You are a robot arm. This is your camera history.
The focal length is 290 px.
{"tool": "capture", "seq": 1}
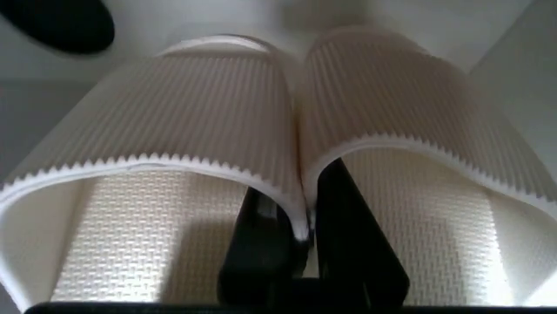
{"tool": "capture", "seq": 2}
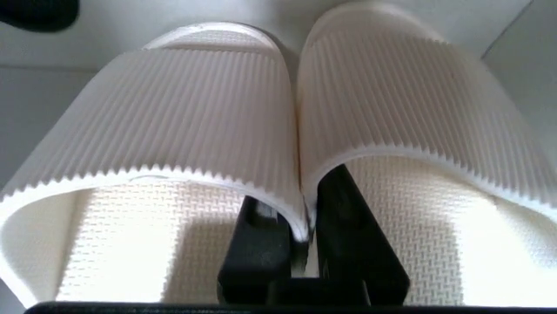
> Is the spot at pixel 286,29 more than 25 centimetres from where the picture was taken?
no
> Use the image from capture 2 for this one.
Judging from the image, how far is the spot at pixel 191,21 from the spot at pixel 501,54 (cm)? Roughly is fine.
19
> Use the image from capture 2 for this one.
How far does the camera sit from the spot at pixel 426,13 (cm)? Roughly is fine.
16
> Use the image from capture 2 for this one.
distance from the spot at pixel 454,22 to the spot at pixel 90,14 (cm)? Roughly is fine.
21
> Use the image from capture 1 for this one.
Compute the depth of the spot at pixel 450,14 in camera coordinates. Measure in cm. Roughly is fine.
17
